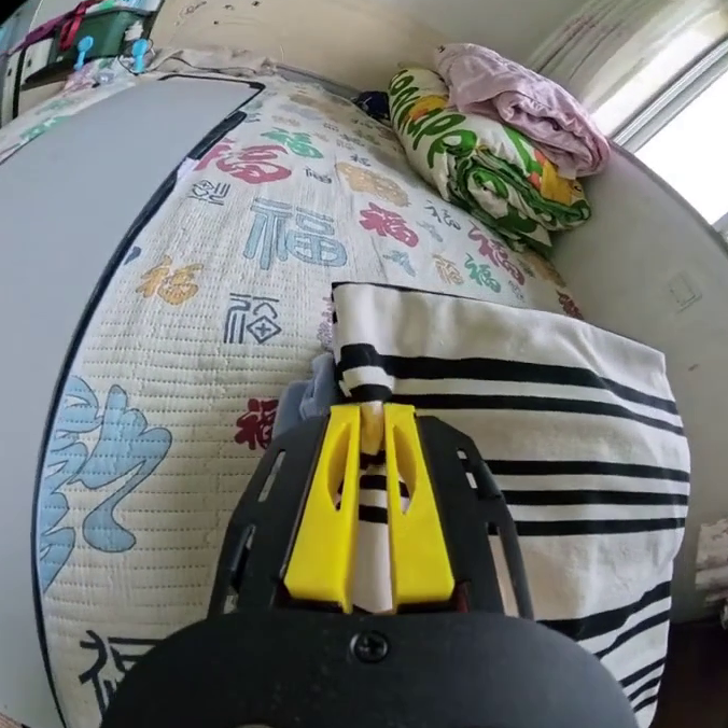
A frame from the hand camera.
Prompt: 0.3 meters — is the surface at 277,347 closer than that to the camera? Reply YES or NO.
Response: NO

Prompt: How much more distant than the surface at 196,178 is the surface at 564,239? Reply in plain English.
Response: The range offset of the surface at 564,239 beyond the surface at 196,178 is 0.907 meters.

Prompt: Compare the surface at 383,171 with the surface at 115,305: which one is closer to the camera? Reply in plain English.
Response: Of the surface at 383,171 and the surface at 115,305, the one in front from the camera's view is the surface at 115,305.

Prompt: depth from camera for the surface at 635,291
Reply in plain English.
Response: The surface at 635,291 lies at roughly 1.152 meters from the camera.

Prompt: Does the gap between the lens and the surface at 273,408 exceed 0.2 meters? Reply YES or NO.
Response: YES

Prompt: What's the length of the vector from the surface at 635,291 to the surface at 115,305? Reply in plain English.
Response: Taking depth into account, the surface at 635,291 and the surface at 115,305 are 1.908 meters apart.

